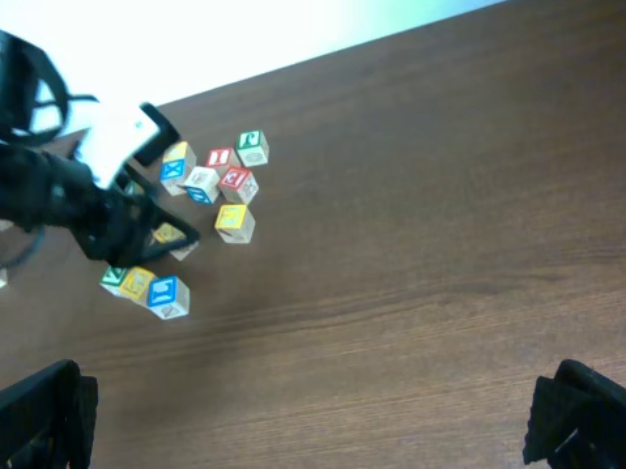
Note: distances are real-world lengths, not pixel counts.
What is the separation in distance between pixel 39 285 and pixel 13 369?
10.4cm

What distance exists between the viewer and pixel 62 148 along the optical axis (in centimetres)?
65.4

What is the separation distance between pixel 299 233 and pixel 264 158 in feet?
0.40

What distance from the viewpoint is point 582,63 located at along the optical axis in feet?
1.66

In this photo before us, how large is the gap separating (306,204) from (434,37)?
12.66 inches

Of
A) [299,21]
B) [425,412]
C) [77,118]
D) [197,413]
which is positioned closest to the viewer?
[425,412]

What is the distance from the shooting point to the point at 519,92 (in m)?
0.50

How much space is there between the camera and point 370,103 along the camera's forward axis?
1.799ft

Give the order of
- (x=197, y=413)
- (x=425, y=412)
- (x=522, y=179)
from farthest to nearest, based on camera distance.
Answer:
(x=522, y=179), (x=197, y=413), (x=425, y=412)

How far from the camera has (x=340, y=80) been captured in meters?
0.59

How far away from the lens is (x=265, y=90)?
0.61 metres

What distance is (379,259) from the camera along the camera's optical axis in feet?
1.37

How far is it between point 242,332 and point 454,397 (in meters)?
0.19

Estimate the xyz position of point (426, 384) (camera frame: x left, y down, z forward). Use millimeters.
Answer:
(-91, 120, 344)

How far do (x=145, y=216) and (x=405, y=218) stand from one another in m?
0.25

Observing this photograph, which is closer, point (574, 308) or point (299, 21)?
point (574, 308)

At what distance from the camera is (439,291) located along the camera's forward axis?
385 mm

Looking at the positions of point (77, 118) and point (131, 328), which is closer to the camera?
point (131, 328)

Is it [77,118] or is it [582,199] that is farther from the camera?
[77,118]

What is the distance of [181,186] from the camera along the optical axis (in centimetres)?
51.9

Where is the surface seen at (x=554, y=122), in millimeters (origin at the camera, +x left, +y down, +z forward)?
(-260, -121, 466)

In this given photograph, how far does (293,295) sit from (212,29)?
1.306 ft

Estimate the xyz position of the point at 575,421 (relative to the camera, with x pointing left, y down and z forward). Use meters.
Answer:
(-0.049, 0.035, 0.081)
